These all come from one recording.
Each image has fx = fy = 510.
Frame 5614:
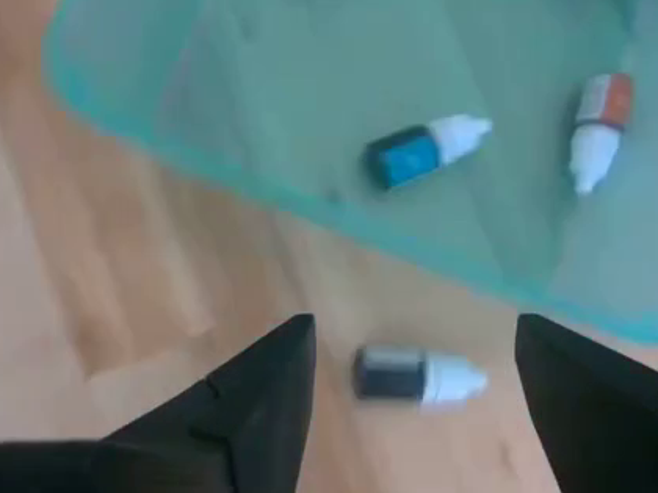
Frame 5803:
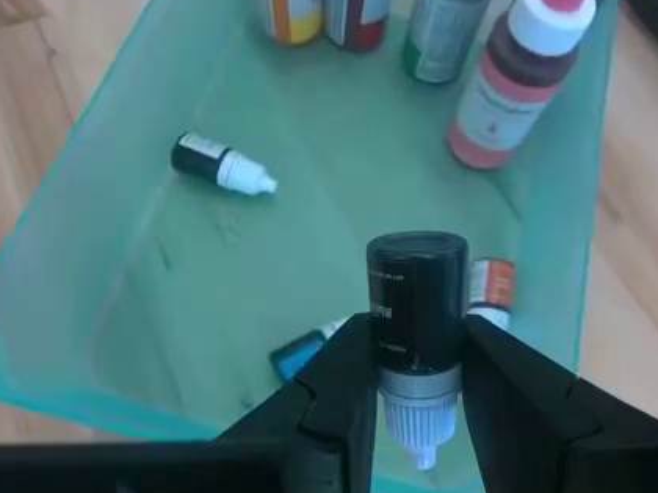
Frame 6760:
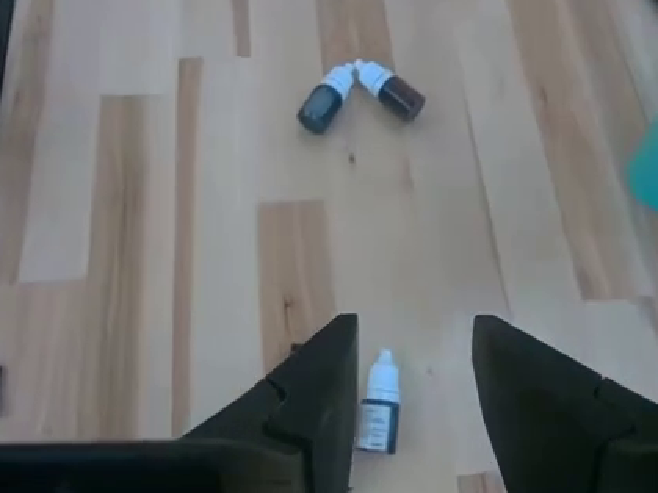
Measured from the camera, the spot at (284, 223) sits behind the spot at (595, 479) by 23 cm.
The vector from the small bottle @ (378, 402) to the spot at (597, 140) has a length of 22 cm.
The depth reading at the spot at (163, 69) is 32 cm.
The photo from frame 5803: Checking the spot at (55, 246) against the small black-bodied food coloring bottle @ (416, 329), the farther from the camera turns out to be the spot at (55, 246).
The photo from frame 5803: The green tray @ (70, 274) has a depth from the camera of 20 cm.
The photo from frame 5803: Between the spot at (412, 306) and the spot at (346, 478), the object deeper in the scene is the spot at (412, 306).
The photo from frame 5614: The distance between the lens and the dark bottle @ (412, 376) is 17 cm.
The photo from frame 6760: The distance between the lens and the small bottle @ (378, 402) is 24 cm.
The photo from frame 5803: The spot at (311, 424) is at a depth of 6 cm.
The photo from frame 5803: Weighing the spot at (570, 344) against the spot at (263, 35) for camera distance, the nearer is the spot at (570, 344).
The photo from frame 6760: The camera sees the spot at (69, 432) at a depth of 25 cm.
